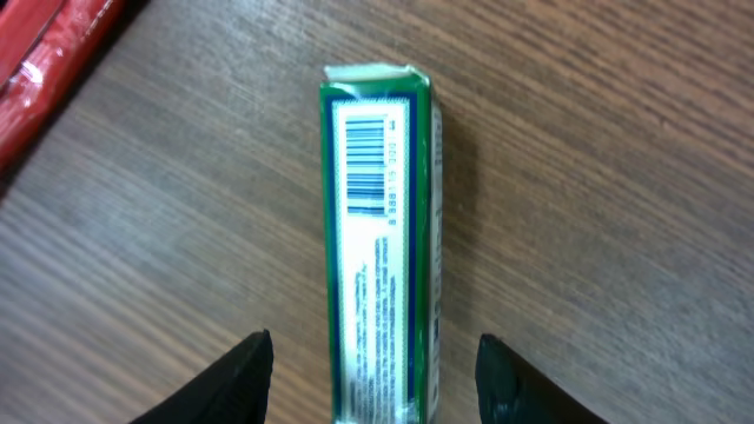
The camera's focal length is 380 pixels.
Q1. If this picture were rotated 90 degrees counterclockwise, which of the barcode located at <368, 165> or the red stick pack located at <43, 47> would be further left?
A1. the red stick pack

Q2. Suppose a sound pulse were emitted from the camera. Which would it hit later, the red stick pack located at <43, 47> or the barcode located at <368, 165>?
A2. the red stick pack

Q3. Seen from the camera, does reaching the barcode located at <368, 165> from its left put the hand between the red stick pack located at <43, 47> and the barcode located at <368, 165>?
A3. yes

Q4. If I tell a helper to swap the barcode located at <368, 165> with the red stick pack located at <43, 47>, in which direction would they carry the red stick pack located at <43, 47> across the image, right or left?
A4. right

